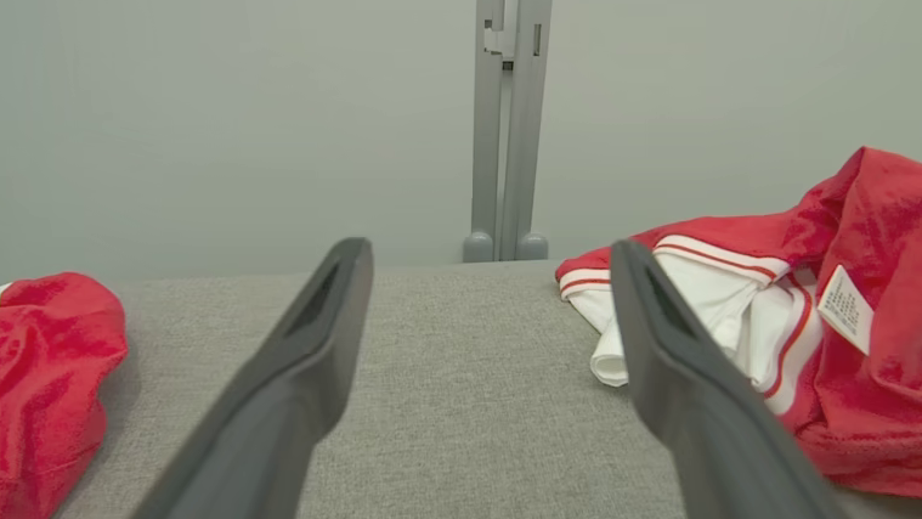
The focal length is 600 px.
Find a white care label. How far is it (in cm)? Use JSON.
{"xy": [842, 305], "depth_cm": 24.8}
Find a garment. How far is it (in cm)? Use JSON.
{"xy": [901, 424], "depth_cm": 22.7}
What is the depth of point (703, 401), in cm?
7.4
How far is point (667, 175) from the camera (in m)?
0.761
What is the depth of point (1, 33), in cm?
57.5
